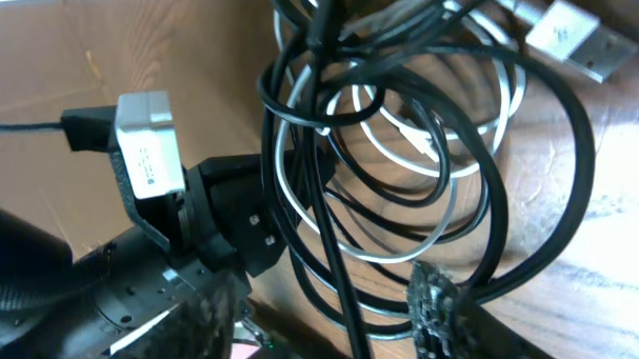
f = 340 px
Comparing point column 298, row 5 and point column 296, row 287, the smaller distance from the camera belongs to point column 298, row 5.
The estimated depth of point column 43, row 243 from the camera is 170 mm.
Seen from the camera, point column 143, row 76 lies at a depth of 520 mm.
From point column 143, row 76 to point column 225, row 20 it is 327 mm.
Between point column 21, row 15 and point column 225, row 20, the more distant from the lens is point column 21, row 15.
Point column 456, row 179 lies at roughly 162 mm from the camera.
